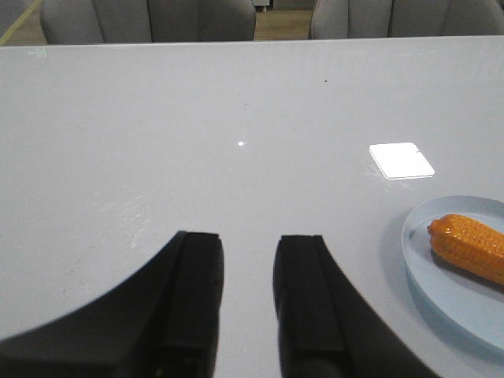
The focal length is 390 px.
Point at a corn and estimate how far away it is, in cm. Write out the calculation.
Pixel: (465, 242)
Edges: (460, 267), (479, 222)
Span in pixels = sqrt((479 - 460)**2 + (267 - 222)**2) = 49 px
True span ~ 4.7 cm
Depth = focal length * true span / span in pixels = 390 * 4.7 / 49 = 37.4 cm
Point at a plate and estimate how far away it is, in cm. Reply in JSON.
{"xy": [471, 301], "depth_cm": 35.3}
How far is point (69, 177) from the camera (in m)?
0.468
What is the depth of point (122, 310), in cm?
7.4
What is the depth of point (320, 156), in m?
0.517
